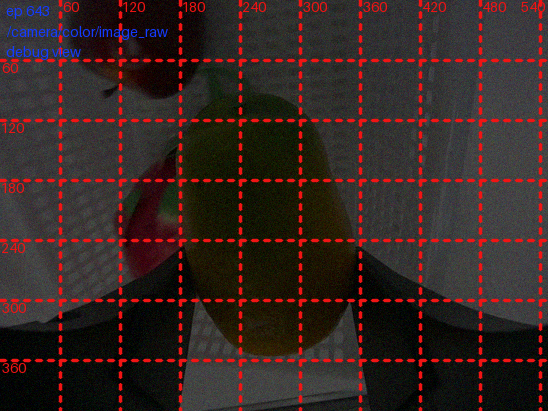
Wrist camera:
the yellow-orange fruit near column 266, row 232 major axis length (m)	0.096
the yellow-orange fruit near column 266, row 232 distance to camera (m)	0.106
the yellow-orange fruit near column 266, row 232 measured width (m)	0.058
